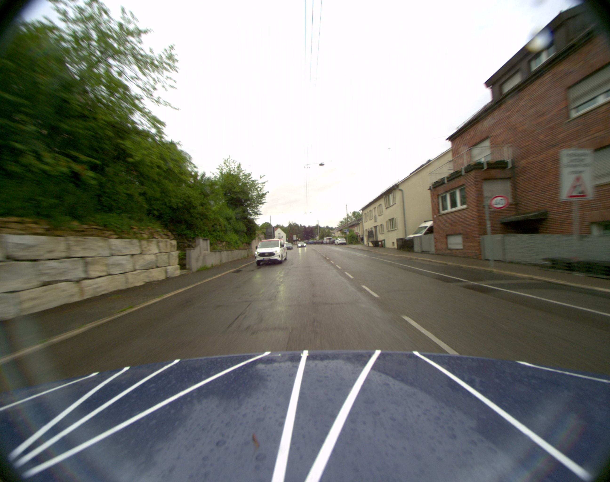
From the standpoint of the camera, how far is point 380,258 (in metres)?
16.2

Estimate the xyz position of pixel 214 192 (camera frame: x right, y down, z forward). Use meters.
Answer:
(-7.97, -4.42, 18.68)

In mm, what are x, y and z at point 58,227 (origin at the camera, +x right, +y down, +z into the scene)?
(-7751, -479, 6689)

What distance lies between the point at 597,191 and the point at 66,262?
1836 cm

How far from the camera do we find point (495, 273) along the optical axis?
8.37 meters

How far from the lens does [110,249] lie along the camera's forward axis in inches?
310

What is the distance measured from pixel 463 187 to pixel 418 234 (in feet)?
22.8

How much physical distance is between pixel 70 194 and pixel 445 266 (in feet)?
52.7

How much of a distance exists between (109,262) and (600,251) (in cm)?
1613

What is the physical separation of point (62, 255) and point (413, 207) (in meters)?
23.6

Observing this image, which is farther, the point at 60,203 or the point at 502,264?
the point at 502,264

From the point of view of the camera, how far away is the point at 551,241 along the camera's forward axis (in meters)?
7.84

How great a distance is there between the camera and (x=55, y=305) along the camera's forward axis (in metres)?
5.90

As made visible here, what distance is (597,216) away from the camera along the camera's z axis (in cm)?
802

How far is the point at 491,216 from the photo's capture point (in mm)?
10997

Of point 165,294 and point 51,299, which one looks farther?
point 165,294

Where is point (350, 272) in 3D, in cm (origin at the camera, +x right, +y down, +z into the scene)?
(219, 145, 1070)

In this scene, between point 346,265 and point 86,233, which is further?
point 346,265

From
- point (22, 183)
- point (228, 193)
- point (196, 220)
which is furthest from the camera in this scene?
point (228, 193)

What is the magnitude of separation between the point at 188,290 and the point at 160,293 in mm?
933

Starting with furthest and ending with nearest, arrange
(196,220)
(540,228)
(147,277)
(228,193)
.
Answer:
(228,193) > (196,220) > (540,228) > (147,277)

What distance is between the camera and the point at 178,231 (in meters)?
16.3

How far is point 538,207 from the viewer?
1004 cm
